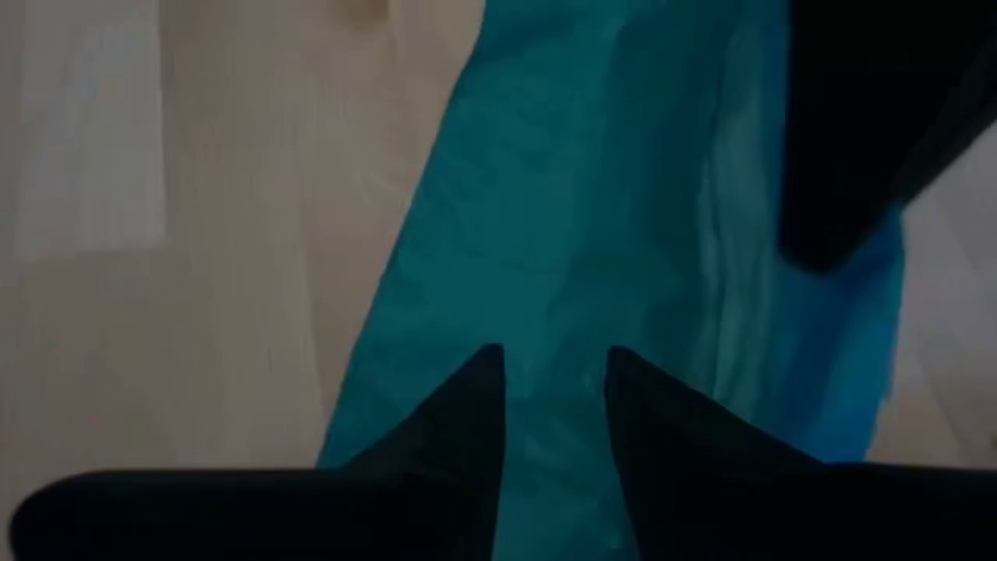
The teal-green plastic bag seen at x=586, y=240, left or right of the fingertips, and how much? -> right: 1.9 centimetres
